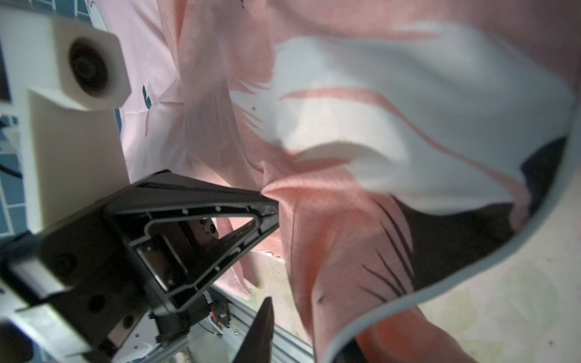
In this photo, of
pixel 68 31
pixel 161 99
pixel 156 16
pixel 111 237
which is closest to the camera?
pixel 68 31

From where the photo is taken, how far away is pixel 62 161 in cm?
9.1

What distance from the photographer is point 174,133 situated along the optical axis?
30.1 centimetres

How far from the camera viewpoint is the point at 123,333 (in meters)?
0.102

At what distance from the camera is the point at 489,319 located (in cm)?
16.3

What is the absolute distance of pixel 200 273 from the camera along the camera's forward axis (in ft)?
0.377

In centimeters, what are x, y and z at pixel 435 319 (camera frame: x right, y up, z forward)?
(13.5, -11.6, 18.9)

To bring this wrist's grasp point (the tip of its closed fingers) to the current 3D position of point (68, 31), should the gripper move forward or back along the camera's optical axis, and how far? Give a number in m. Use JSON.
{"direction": "back", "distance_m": 0.018}

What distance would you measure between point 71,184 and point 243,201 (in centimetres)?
7.9

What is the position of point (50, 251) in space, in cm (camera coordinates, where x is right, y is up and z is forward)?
(-9.2, -2.3, 7.8)

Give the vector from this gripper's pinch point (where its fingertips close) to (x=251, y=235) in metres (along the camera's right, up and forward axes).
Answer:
(-0.023, 0.024, 0.022)

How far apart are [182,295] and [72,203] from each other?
68mm

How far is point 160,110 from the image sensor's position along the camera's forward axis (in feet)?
1.009

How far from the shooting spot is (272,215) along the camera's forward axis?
113 millimetres

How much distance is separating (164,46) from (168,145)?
12.3 centimetres

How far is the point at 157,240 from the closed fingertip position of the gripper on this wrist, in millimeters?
78

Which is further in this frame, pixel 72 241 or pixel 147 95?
pixel 147 95

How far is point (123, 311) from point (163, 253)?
0.095 feet

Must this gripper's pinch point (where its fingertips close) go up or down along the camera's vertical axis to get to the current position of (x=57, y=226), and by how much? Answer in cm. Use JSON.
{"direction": "up", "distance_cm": 3.5}

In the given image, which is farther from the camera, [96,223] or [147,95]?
[147,95]

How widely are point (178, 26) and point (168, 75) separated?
0.280 ft

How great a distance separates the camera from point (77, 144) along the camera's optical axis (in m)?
0.095

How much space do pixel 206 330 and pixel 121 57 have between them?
28.86 inches

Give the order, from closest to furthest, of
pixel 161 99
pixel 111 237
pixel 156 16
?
pixel 111 237 < pixel 156 16 < pixel 161 99

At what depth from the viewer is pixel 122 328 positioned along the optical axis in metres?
0.102

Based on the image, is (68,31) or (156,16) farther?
(156,16)

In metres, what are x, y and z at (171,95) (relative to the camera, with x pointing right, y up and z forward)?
(-0.174, 0.122, 0.295)
